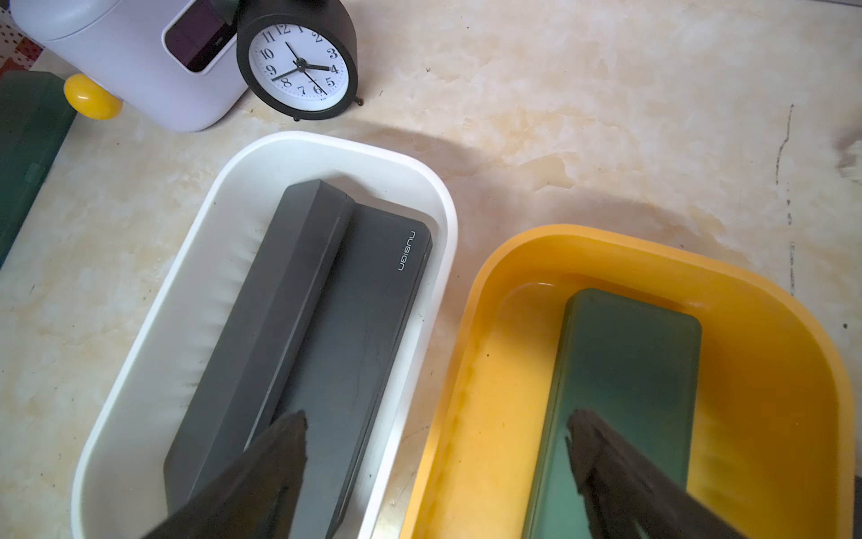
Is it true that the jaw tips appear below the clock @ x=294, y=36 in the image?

yes

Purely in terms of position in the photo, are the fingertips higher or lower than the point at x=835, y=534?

higher

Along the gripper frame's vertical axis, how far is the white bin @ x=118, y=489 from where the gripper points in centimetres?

down by 9.2cm

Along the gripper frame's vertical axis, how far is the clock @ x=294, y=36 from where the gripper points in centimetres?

up by 12.8cm

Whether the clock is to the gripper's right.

no

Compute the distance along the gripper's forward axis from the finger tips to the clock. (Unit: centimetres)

19.8cm

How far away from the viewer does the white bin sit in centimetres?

16.8cm

